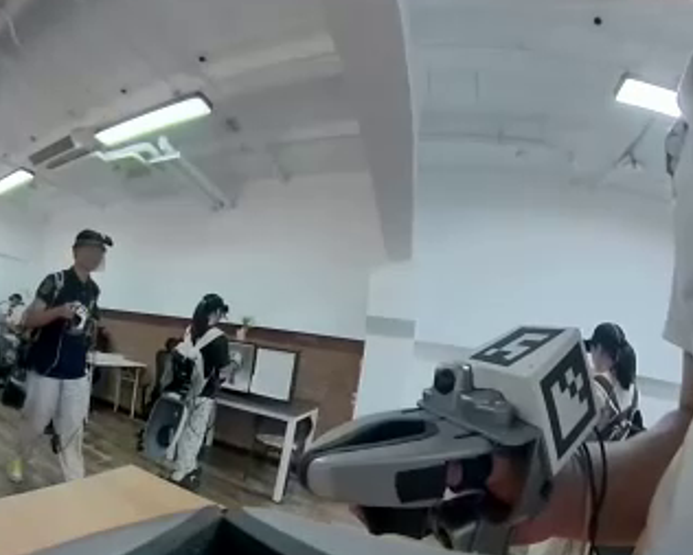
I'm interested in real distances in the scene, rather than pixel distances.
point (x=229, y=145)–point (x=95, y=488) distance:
10.9 feet
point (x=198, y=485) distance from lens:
6.7 feet
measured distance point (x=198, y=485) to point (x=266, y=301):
6.3 feet
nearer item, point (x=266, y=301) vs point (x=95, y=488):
point (x=95, y=488)
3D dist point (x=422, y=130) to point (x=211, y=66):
6.0 feet
